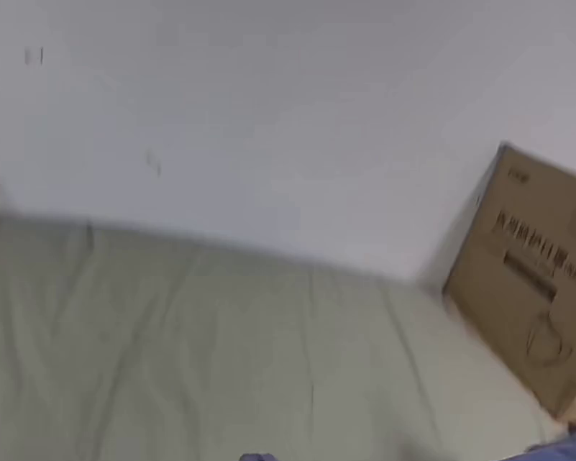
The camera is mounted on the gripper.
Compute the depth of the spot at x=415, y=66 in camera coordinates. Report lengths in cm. 100.9
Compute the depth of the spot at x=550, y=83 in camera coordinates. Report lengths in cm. 108.8
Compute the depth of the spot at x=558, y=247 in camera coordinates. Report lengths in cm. 87.6
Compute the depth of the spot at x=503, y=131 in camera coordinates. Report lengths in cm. 112.4
